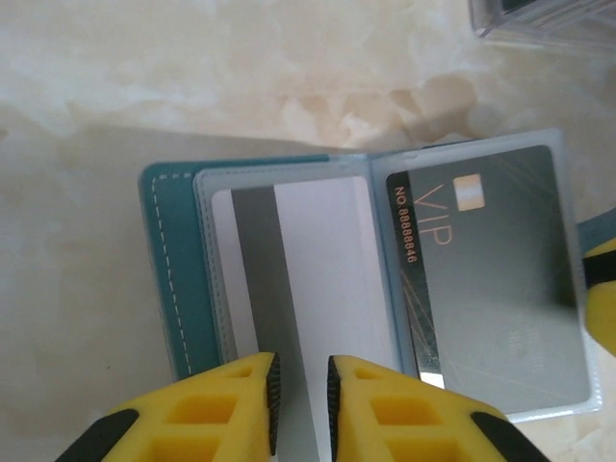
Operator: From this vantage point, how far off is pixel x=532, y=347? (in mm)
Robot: The camera is 123 mm from pixel x=532, y=347.
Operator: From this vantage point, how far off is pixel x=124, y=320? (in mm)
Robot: The camera is 109 mm from pixel x=124, y=320.
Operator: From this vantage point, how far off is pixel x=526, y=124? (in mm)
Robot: The camera is 161 mm from pixel x=526, y=124.
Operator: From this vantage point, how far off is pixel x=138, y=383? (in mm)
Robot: The camera is 109 mm from pixel x=138, y=383.
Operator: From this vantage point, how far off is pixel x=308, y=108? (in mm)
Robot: The camera is 129 mm from pixel x=308, y=108.
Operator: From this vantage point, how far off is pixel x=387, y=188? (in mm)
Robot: The camera is 123 mm from pixel x=387, y=188.
